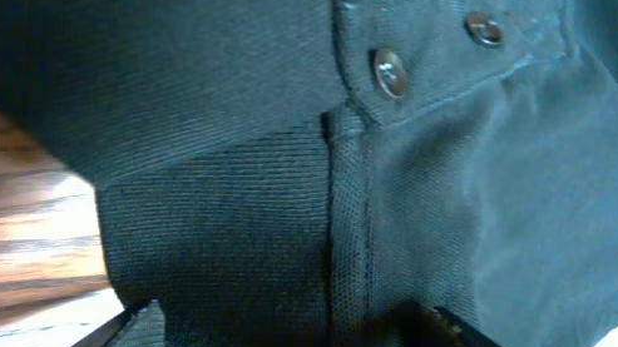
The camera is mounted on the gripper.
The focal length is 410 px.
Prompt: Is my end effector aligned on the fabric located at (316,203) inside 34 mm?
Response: yes

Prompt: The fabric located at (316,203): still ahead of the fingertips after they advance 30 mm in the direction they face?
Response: no

